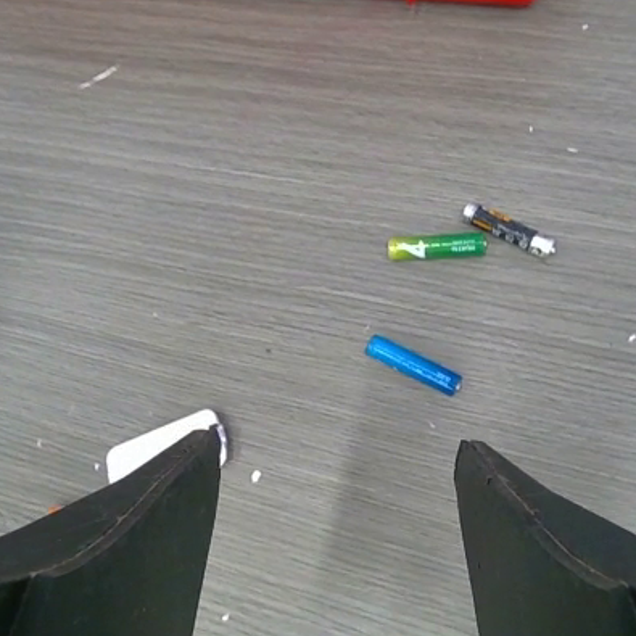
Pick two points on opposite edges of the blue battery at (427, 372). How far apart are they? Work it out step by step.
Actual size ≈ 4.3 cm
Endpoints: (369, 343), (459, 388)
Size in the image = √((459 − 369)² + (388 − 343)²) = 101 px
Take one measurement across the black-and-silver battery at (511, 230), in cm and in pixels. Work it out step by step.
Actual size ≈ 4.4 cm
Endpoints: (464, 207), (555, 252)
Size in the image = √((555 − 464)² + (252 − 207)²) = 102 px
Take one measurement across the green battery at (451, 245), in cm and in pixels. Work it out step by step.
Actual size ≈ 4.3 cm
Endpoints: (388, 248), (487, 244)
Size in the image = √((487 − 388)² + (248 − 244)²) = 99 px
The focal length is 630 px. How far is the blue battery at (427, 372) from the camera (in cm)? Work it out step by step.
Depth = focal length × actual size ÷ size in the image = 630 × 4.3 ÷ 101 = 26.8 cm
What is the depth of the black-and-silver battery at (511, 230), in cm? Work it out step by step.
Depth = focal length × actual size ÷ size in the image = 630 × 4.4 ÷ 102 = 27.2 cm
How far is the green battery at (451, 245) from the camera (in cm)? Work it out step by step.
Depth = focal length × actual size ÷ size in the image = 630 × 4.3 ÷ 99 = 27.4 cm
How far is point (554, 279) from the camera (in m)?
0.27
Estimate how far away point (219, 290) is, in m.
0.30
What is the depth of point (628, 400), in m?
0.26
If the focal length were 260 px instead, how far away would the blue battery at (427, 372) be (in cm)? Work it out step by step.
Depth = focal length × actual size ÷ size in the image = 260 × 4.3 ÷ 101 = 11.1 cm
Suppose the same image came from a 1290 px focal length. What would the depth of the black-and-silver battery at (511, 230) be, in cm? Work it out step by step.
Depth = focal length × actual size ÷ size in the image = 1290 × 4.4 ÷ 102 = 55.6 cm
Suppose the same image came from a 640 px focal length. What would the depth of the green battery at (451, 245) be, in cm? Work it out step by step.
Depth = focal length × actual size ÷ size in the image = 640 × 4.3 ÷ 99 = 27.8 cm
